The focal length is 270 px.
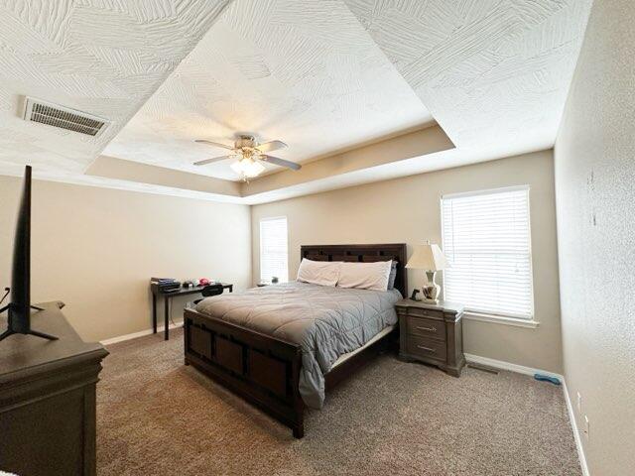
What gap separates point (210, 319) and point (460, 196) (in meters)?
3.15

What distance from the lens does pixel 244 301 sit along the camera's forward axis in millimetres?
2809

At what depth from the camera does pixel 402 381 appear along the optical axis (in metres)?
2.67

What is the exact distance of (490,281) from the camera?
9.94ft

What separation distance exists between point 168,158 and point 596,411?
4403mm

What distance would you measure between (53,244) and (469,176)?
5.33 metres

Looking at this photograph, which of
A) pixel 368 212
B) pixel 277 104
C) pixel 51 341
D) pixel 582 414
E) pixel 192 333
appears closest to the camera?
pixel 51 341

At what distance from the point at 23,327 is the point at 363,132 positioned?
2900 mm

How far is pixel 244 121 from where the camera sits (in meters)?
2.50

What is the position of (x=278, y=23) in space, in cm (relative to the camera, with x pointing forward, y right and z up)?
(141, -21, 113)

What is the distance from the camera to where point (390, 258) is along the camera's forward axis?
3732 mm

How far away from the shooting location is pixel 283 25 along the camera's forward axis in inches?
55.8

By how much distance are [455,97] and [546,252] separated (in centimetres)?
201

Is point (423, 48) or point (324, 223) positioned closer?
point (423, 48)

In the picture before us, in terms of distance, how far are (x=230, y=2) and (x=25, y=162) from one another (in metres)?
3.22

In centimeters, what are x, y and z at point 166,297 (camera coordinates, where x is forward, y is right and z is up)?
(393, -222, -88)

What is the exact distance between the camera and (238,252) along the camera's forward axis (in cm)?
567

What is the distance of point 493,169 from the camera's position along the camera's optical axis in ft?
9.78

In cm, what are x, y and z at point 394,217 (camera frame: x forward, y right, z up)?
(377, 108, 29)

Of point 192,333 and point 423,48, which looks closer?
point 423,48

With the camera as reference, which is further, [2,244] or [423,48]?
[2,244]

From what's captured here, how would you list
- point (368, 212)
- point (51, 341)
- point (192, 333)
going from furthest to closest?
point (368, 212) > point (192, 333) > point (51, 341)

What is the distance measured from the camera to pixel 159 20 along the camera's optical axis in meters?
1.11
